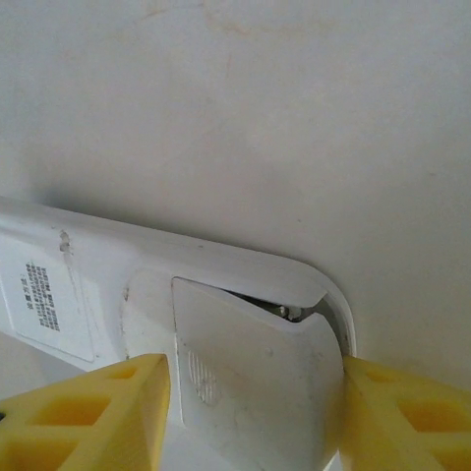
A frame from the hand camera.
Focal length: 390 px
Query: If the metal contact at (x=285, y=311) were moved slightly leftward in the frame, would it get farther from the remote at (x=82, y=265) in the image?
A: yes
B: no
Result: B
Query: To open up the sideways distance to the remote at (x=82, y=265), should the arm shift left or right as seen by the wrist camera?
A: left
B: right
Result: B
